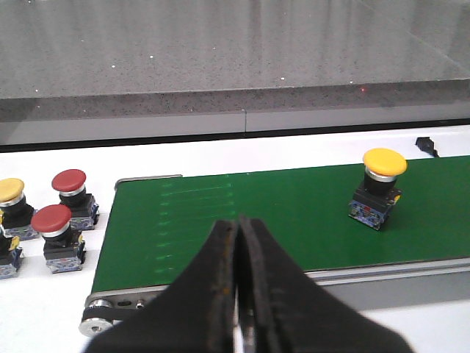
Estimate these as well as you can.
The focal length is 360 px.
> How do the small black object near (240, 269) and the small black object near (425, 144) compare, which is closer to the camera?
the small black object near (240, 269)
